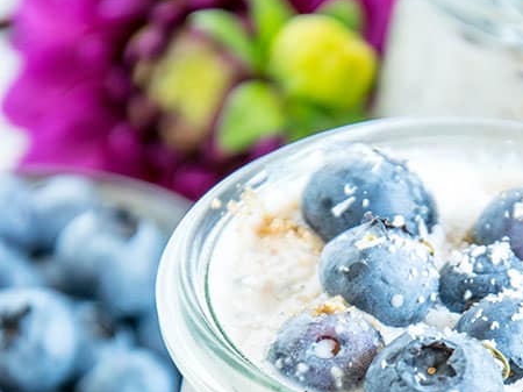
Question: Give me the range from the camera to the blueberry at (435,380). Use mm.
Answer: ~291 mm.

